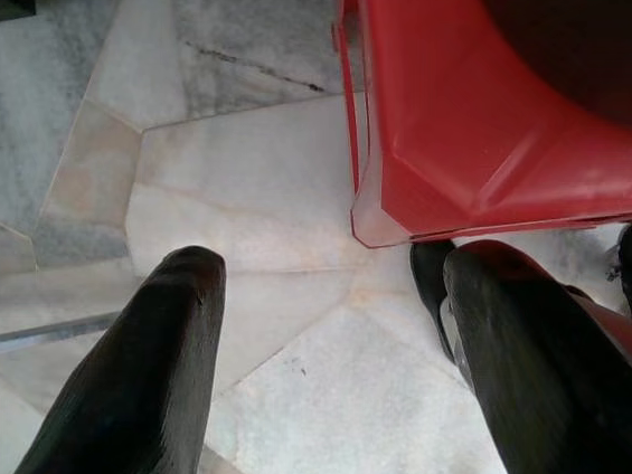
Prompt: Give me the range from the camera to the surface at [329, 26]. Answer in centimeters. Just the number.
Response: 65.1

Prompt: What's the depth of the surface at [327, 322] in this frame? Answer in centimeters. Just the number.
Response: 67.5

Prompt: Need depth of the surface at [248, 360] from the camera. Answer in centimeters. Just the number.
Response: 69.5

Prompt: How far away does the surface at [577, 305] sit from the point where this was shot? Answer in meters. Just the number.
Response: 0.072

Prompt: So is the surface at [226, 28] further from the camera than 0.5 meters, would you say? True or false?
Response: true

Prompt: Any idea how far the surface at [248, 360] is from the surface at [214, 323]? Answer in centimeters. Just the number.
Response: 63.3

